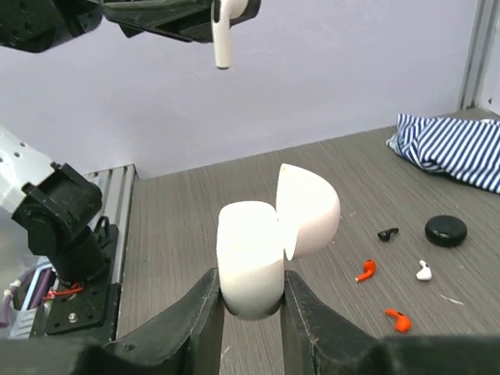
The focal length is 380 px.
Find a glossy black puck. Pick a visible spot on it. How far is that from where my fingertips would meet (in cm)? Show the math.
Where the fingertips would meet: pixel (252, 277), depth: about 14.9 cm
Glossy black puck: pixel (447, 231), depth: about 46.7 cm
Forward = object depth - fingertip depth = 46.7 - 14.9 = 31.8 cm
Right of the fingertips: about 23.6 cm
Down from the fingertips: about -1.8 cm
Straight-line distance = sqrt(forward^2 + right^2 + down^2) = sqrt(31.8^2 + 23.6^2 + (-1.8)^2) = 39.6 cm
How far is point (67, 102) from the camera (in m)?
0.671
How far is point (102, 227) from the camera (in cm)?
58.2
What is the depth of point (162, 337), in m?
0.081
